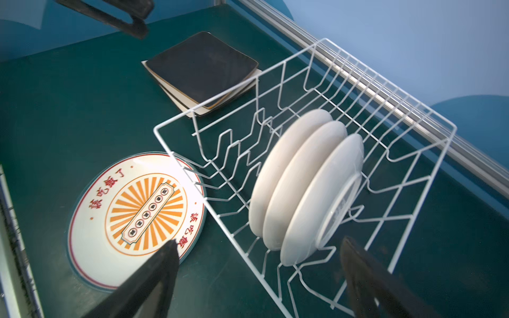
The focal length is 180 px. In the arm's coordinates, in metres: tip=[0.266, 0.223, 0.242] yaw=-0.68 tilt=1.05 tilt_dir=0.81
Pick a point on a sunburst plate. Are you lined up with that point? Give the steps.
Sunburst plate: at (138, 212)
Going straight down, the gripper lands at: (234, 261)
Error right in the picture ≈ -0.160 m
Error up in the picture ≈ 0.064 m
Picture right, in the arm's axes = (cos(yaw), sin(yaw)) = (cos(-0.68), sin(-0.68)) = (0.778, -0.629)
Picture up, in the arm's axes = (-sin(yaw), cos(yaw)) = (0.629, 0.778)
Move = error right × picture right + error up × picture up = -0.160 × (0.778, -0.629) + 0.064 × (0.629, 0.778) = (-0.084, 0.150) m
Target = tip + move = (0.266, 0.223) + (-0.084, 0.150) = (0.182, 0.373) m
Length of the move = √((-0.084)² + 0.150²) = 0.172 m
Lined up (within 0.02 m)? 0.172 ≥ 0.02, so no
